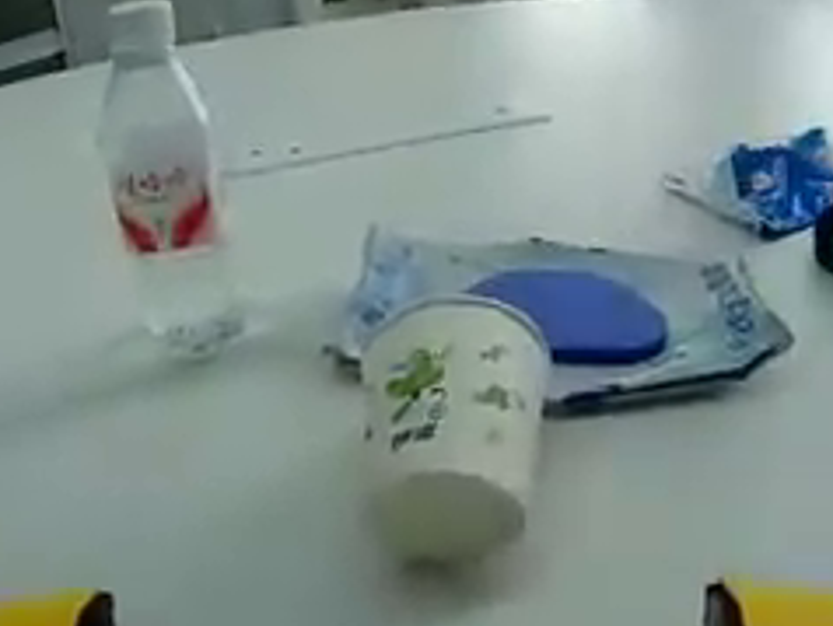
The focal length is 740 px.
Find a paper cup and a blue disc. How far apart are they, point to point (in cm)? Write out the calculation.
Paper cup: pixel (453, 365), depth ≈ 25.5 cm
Blue disc: pixel (603, 323), depth ≈ 35.3 cm
Gap in the image plane ≈ 8.0 cm
Depth gap = 35.3 − 25.5 = 9.8 cm
Distance = √(gap in the image plane² + depth gap²) = √(8.0² + 9.8²) = 12.7 cm
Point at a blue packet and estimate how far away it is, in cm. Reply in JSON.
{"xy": [764, 190], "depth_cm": 47.6}
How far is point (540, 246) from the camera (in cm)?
41.8
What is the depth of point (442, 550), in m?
0.24
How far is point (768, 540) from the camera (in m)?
0.24
